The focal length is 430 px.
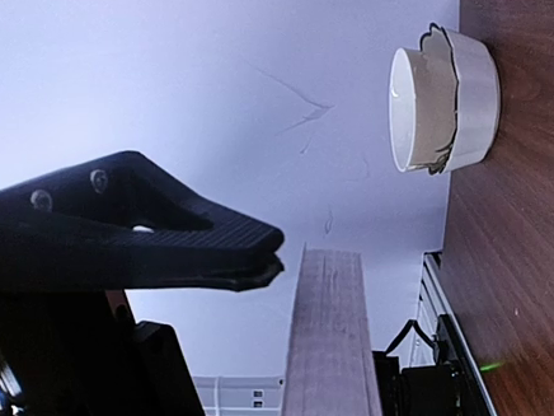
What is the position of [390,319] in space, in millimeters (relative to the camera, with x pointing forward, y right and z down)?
(630, 173, 171)

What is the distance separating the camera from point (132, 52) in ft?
1.63

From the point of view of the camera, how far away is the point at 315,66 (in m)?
0.49

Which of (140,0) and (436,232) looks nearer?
(140,0)

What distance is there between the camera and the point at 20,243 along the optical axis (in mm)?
88

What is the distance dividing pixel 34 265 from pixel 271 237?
0.06 metres

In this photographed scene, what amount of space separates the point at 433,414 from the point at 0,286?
1.374ft

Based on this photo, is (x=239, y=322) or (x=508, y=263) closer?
(x=508, y=263)

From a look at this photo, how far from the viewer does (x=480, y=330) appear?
37.3 centimetres

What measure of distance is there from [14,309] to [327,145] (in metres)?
0.46

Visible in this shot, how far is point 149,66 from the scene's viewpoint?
0.51 m

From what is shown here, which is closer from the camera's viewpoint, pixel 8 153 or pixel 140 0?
pixel 140 0

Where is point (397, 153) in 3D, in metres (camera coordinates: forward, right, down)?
(0.422, 0.120, -0.056)

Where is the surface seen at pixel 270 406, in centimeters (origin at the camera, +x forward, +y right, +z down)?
(38.5, -0.9, 19.0)

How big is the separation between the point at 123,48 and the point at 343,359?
521 mm

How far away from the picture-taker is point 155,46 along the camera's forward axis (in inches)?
19.40

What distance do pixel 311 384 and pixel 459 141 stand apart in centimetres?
30.5

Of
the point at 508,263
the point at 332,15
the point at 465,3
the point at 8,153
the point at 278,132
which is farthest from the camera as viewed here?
the point at 8,153

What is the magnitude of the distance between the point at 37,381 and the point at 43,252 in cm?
5.1

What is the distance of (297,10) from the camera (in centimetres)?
46.1

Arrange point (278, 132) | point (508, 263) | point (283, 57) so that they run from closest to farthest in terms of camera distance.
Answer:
point (508, 263), point (283, 57), point (278, 132)

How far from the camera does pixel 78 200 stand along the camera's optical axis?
0.12m

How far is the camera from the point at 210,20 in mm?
476
